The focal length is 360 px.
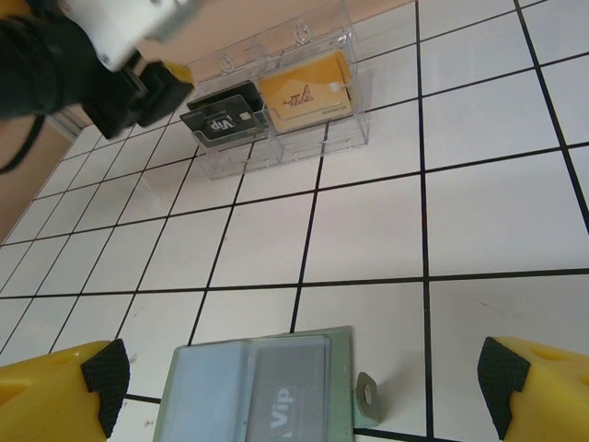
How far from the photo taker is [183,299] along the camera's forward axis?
1.152ft

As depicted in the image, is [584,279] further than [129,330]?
No

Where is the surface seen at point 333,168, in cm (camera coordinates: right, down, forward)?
(3.9, -5.5, 35.9)

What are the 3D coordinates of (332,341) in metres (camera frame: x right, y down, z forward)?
(0.027, 0.082, 0.257)

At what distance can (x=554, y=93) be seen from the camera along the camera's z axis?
0.292 metres

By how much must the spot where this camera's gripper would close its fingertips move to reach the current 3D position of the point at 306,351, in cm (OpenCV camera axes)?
(0.6, 5.6, 16.5)

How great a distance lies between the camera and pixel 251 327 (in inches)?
11.72

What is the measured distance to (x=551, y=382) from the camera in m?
0.068

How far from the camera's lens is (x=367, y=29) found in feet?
1.571

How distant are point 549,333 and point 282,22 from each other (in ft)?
1.755

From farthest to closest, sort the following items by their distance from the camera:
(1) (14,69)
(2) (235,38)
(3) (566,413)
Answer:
(2) (235,38) → (1) (14,69) → (3) (566,413)

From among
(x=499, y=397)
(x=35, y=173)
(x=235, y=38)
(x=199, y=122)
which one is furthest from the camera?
(x=35, y=173)

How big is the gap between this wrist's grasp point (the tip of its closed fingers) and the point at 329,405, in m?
0.161

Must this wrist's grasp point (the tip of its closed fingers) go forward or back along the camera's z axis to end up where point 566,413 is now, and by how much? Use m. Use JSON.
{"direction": "back", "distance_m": 0.029}

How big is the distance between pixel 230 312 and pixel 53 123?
2.416ft

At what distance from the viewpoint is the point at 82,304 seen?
42.1 cm

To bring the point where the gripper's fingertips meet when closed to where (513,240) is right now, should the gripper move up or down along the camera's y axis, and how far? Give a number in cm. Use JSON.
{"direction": "up", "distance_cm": 2.4}

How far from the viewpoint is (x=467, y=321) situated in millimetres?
227

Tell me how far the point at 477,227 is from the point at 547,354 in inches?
7.80

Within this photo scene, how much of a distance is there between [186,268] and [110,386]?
29.6 centimetres

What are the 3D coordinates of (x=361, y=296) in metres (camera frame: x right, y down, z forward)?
(0.050, 0.053, 0.269)

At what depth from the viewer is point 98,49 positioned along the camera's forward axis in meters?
0.245

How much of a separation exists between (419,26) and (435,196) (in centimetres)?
26.4

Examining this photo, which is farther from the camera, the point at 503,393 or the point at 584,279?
the point at 584,279

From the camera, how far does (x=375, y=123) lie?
36.9 cm

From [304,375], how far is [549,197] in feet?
0.683

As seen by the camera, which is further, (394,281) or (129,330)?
(129,330)
